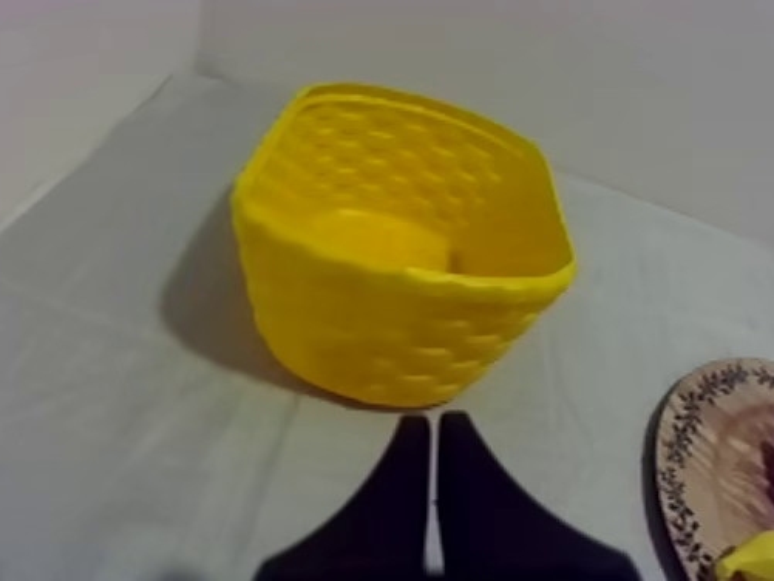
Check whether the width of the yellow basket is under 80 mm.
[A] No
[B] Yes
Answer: [A]
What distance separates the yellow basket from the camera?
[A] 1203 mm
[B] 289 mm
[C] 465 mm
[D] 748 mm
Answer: [B]
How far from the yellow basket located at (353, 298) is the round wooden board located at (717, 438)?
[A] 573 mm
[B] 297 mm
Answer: [B]
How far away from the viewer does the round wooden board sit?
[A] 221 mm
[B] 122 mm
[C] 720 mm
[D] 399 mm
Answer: [D]
